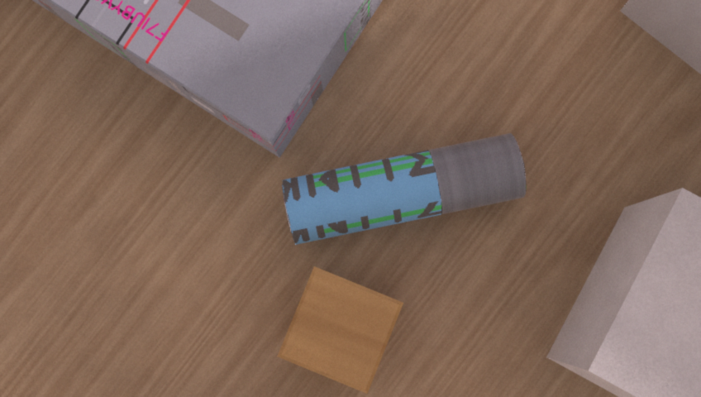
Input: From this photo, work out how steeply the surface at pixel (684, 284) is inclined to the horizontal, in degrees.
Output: 0
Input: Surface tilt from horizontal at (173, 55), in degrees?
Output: 0
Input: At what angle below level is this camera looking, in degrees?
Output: 84
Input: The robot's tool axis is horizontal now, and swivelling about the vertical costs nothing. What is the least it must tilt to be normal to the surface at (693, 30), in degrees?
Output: 0
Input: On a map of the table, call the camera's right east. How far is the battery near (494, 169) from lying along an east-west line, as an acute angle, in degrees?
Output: 12
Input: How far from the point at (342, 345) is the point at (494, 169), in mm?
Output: 62
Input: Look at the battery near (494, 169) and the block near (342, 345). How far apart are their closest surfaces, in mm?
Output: 7
